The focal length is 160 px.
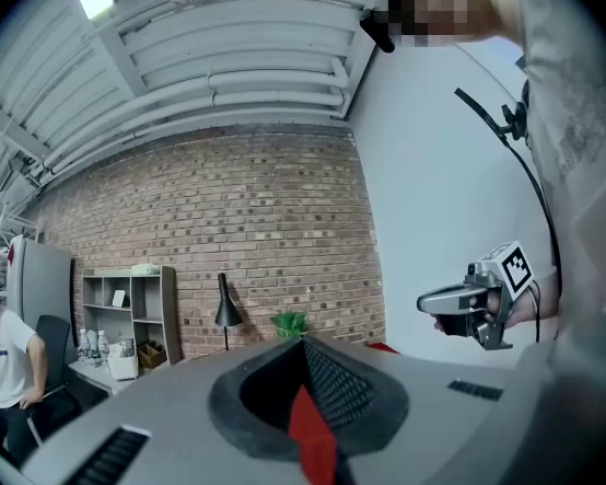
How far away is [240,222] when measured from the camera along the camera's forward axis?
105.3 centimetres

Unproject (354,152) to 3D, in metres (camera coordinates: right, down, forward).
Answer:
(0.457, -0.794, 1.335)

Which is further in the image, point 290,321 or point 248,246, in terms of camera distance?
point 248,246

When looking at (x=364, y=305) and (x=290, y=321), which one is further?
(x=364, y=305)

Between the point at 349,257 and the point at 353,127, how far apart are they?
4.049 ft

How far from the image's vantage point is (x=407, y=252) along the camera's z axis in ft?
2.895

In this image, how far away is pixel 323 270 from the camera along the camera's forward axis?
105.5 centimetres

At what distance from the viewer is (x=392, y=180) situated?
984 mm

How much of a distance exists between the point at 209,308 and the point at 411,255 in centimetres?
126.0

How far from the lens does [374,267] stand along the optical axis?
1.111 metres

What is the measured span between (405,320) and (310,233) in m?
0.822

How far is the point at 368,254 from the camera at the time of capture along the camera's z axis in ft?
3.696

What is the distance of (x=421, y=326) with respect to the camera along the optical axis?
2.395ft

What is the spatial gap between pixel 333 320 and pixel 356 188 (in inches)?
38.65

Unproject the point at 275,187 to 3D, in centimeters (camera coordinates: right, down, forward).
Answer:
(-19.8, -39.3, 114.5)

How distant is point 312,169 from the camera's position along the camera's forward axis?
1.225 metres

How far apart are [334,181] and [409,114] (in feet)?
2.235

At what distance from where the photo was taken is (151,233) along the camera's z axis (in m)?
0.948

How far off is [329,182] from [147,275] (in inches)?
55.24

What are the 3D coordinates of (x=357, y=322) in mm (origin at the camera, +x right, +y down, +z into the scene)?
(366, 534, 1006)

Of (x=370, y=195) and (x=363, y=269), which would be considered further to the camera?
(x=370, y=195)

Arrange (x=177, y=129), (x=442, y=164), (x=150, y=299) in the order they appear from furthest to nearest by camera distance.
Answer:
(x=177, y=129) → (x=150, y=299) → (x=442, y=164)

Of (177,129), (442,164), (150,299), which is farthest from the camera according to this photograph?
(177,129)
